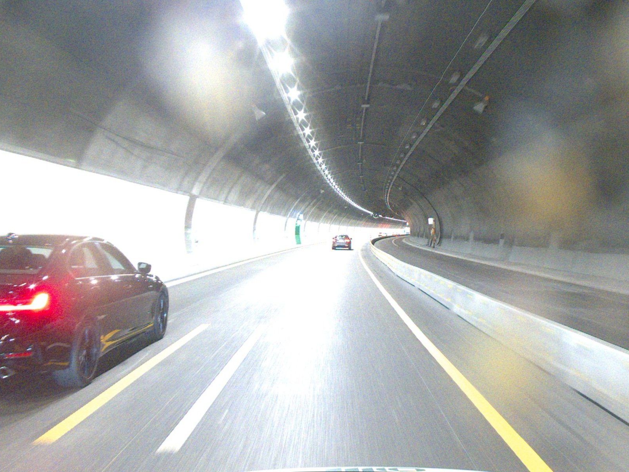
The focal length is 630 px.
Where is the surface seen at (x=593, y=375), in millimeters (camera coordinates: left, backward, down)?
(-2687, -6024, 1279)

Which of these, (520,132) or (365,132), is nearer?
(520,132)

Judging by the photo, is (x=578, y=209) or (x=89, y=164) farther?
(x=578, y=209)

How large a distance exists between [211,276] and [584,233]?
14946 millimetres

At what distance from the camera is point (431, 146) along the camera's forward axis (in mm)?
42234

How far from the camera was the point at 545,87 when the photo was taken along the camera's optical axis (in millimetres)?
21581

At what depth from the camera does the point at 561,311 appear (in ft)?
42.4

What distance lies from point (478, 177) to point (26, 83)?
31.5 m

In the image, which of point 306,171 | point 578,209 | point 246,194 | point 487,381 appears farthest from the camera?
point 306,171

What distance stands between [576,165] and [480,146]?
9.50 meters

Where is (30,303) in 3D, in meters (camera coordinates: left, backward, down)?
(2.35, -5.36, 0.53)

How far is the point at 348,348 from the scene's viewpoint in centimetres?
865

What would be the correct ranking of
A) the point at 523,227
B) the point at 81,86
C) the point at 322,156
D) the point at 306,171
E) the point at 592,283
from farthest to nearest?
the point at 306,171 → the point at 322,156 → the point at 523,227 → the point at 592,283 → the point at 81,86

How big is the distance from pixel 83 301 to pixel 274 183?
42.9 metres

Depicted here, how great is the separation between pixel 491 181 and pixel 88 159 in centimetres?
2655

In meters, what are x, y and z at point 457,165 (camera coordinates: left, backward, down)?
(-9.49, -41.61, -4.45)

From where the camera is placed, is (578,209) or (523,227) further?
(523,227)

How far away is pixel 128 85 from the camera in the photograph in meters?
16.2

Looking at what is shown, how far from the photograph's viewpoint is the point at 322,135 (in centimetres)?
4175

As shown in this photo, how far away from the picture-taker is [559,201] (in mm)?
27858

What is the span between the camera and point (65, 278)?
6.25 metres

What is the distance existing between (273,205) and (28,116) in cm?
4293

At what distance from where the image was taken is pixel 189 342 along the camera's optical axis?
9028 millimetres
